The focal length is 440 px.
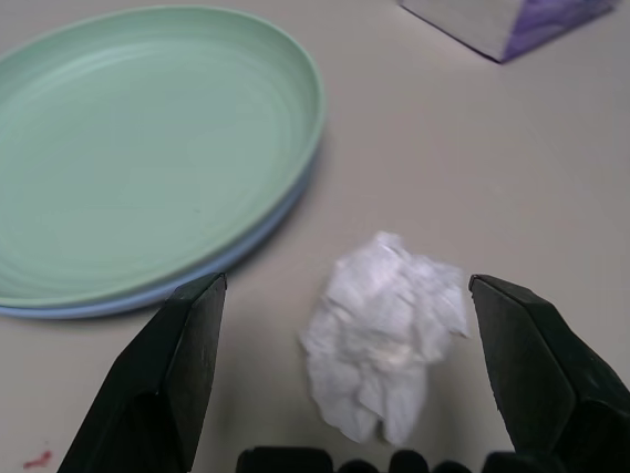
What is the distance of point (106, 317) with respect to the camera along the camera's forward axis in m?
0.173

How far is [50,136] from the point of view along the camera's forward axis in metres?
0.220

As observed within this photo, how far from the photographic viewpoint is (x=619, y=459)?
6.8 centimetres

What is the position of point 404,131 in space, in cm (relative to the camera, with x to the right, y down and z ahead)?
(4.8, -5.7, 23.6)

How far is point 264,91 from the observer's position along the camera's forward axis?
225 millimetres

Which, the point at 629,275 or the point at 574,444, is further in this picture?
the point at 629,275

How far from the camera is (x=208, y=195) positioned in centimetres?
19.3

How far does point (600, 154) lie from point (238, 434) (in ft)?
0.718

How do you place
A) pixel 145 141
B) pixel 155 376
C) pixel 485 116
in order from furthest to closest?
pixel 485 116 → pixel 145 141 → pixel 155 376

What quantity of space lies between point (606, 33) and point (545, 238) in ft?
0.625

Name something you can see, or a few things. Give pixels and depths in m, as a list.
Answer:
- crumpled tissue (390, 341): 0.146 m
- stacked plates (120, 171): 0.205 m

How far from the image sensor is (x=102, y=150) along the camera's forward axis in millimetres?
215

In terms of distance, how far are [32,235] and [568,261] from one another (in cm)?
22.9

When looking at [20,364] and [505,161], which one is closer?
[20,364]

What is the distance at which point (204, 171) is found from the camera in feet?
0.663

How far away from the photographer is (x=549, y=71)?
0.267 metres

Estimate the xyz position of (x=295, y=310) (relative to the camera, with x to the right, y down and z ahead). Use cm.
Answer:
(-0.8, 2.9, 17.4)

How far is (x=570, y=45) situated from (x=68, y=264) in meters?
0.318
